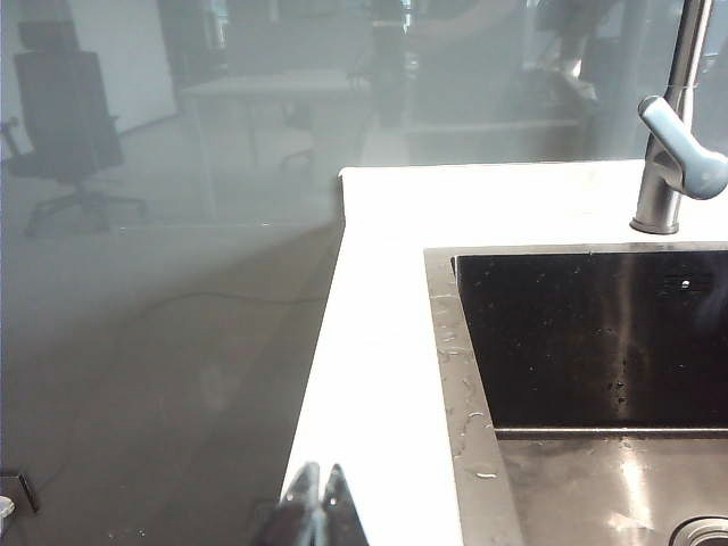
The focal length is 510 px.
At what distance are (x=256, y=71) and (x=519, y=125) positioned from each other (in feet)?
0.988

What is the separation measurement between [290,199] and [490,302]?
0.277 meters

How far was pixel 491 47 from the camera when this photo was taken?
1.829ft

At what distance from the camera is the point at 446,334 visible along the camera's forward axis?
1.188 feet

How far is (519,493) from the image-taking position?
49.6 centimetres

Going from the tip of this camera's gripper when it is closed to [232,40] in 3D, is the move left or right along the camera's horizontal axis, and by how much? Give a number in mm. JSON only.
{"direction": "left", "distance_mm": 144}

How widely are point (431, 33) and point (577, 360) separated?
37.6 centimetres

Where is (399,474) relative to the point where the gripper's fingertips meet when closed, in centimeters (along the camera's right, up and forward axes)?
(2.1, -5.6, 14.8)

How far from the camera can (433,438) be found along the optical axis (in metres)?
0.265

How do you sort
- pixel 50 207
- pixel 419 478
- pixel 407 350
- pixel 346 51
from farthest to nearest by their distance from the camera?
1. pixel 50 207
2. pixel 346 51
3. pixel 407 350
4. pixel 419 478

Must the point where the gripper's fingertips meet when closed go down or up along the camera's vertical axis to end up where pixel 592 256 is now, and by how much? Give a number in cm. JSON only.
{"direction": "up", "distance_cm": 5.5}

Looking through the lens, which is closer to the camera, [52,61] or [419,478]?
[419,478]

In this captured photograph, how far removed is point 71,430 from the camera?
79.5 centimetres

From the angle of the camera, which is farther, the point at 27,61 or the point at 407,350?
the point at 27,61

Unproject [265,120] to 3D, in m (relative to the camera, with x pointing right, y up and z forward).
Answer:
(-0.125, 0.178, 0.596)

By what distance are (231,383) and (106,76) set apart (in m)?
0.425

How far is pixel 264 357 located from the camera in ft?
2.380

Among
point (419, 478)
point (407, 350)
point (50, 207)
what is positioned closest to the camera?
point (419, 478)

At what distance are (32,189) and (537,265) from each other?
60.5cm

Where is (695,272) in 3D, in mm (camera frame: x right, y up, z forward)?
(298, 2, 481)

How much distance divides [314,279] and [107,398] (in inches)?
14.73

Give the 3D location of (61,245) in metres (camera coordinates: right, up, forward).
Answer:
(-0.403, 0.038, 0.671)

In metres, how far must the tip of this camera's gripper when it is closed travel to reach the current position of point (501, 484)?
0.162

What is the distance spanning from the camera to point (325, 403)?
0.972ft

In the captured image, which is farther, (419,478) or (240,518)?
(240,518)

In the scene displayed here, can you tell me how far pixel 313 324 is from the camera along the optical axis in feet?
2.298

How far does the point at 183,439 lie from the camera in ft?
2.593
